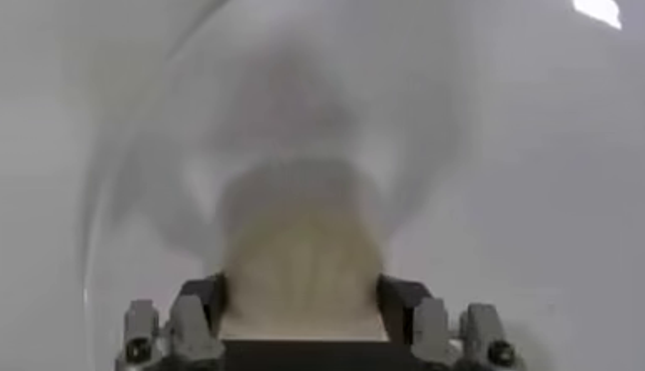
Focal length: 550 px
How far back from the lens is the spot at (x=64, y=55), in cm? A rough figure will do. 23cm
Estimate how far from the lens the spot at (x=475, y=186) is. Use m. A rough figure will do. 0.26m
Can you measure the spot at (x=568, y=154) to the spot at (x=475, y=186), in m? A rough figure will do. 0.05m
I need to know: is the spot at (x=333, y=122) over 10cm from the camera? Yes
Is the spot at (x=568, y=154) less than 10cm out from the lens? No
